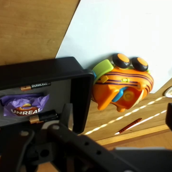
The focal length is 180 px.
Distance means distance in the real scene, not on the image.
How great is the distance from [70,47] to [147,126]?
49.0 cm

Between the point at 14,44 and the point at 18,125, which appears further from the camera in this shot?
the point at 18,125

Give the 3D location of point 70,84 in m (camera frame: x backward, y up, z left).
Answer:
(-0.296, 0.002, 0.027)

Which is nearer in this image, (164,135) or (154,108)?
(154,108)

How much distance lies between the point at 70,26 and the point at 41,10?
0.132 ft

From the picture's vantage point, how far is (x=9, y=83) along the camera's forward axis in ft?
0.658

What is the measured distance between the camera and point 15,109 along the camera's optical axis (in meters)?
0.263

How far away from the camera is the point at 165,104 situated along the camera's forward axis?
520 millimetres

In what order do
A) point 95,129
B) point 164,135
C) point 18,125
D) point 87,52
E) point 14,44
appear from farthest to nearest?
1. point 164,135
2. point 95,129
3. point 18,125
4. point 87,52
5. point 14,44

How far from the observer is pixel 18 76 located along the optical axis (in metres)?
0.212

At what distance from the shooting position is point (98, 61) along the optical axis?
280 mm

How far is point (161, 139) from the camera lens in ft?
2.163

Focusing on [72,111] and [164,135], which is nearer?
[72,111]

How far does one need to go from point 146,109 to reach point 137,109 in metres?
0.042

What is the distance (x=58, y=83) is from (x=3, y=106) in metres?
0.088

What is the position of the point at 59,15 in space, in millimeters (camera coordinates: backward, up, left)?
(-204, 82, 31)

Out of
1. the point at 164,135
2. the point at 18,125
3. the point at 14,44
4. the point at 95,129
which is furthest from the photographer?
the point at 164,135

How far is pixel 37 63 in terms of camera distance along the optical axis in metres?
0.236

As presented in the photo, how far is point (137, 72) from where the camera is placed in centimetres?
28.5

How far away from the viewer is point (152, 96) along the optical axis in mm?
443

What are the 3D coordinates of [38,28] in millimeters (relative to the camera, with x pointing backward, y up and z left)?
(-209, 68, 56)

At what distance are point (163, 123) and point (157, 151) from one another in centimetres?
64.1

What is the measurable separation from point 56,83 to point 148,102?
0.291 m
